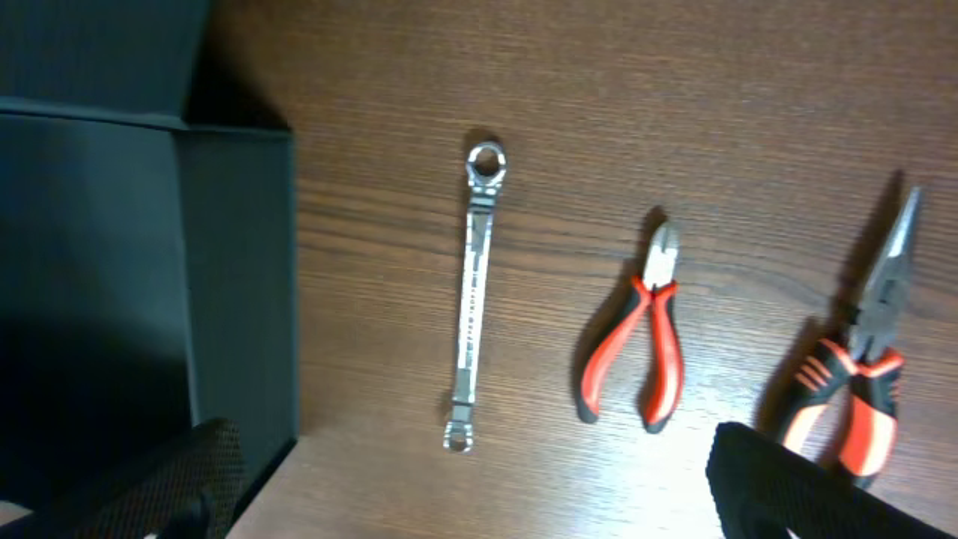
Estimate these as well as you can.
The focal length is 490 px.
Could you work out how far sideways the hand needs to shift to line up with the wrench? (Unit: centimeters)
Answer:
0.4 centimetres right
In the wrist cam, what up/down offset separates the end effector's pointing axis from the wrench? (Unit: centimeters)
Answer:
1.1 centimetres up
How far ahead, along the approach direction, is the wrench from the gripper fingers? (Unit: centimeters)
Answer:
approximately 15.5 centimetres
